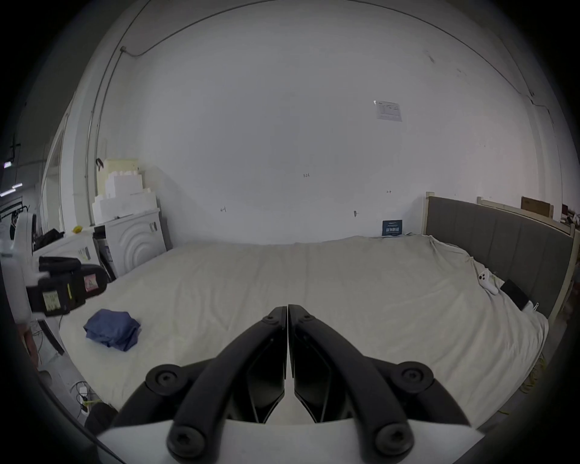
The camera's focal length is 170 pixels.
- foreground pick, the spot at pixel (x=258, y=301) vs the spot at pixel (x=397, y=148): The spot at pixel (x=258, y=301).
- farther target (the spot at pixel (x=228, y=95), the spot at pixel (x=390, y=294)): The spot at pixel (x=228, y=95).
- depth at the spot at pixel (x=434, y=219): 94 cm.
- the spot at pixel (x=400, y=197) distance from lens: 112 cm.
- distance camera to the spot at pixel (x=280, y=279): 71 cm.
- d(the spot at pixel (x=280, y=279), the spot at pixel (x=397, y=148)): 123 cm.
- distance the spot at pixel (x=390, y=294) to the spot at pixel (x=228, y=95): 162 cm.
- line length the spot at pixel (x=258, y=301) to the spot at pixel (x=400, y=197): 121 cm.
